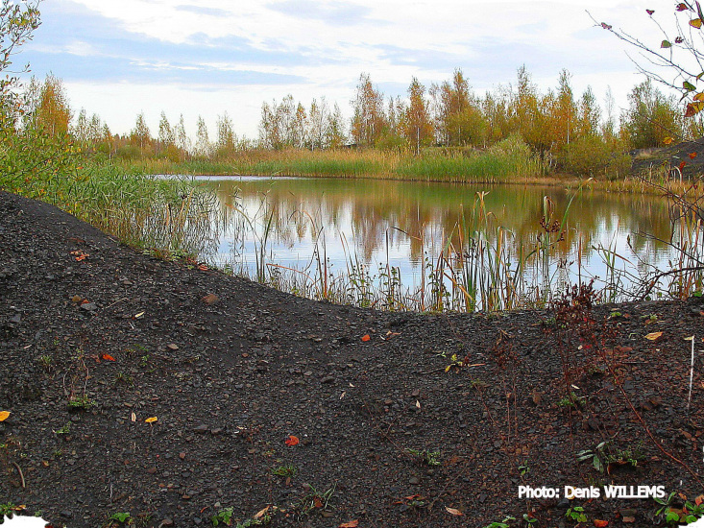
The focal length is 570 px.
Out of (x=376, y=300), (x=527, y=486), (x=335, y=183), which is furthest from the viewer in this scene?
(x=335, y=183)

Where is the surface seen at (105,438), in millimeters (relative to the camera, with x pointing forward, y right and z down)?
(2979, -1286, 909)

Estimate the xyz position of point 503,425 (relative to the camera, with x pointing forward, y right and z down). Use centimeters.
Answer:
(281, 75, 80)

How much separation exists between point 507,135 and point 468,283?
20.3 m

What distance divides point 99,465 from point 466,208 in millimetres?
11122

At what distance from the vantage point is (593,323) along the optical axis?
3016mm

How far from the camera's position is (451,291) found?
19.6 feet

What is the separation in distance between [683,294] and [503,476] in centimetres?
265

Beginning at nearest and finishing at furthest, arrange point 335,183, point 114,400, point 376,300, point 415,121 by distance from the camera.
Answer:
point 114,400
point 376,300
point 335,183
point 415,121

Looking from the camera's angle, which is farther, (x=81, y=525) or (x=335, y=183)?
(x=335, y=183)

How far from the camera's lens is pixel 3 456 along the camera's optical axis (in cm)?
279

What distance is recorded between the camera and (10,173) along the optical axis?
582 cm

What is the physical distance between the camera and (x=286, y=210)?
40.4ft

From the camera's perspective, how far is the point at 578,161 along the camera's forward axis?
61.9ft

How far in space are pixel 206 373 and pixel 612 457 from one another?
2366 millimetres

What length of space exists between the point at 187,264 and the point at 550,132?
19.1m

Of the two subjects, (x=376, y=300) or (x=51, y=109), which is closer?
(x=376, y=300)

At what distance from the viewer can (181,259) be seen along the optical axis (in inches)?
205

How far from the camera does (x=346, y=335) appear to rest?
4165mm

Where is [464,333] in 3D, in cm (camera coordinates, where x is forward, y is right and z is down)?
(392, 77, 48)

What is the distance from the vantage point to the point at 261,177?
2372 cm

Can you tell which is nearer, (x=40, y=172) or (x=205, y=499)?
(x=205, y=499)

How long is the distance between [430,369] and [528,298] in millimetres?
2305
